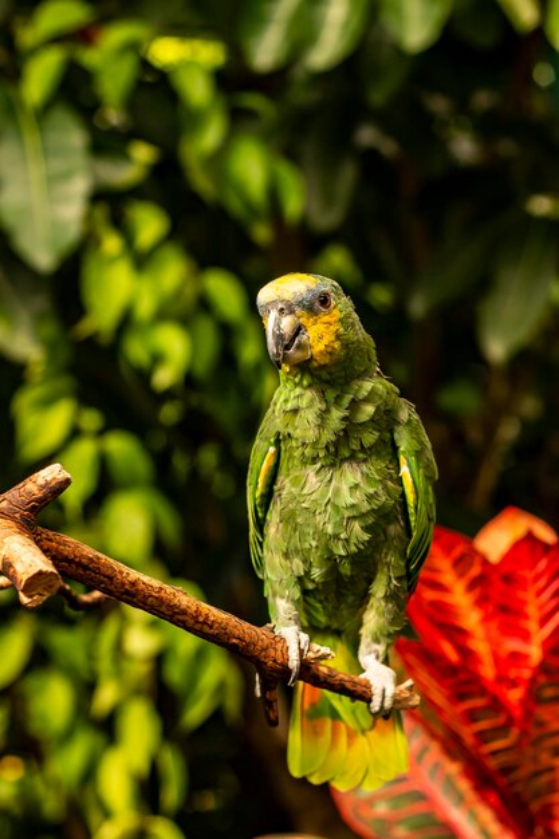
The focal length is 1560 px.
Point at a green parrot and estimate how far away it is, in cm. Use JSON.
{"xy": [337, 523], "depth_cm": 95.5}
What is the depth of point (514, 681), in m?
1.146
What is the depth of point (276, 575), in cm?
97.2
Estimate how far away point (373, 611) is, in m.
0.962
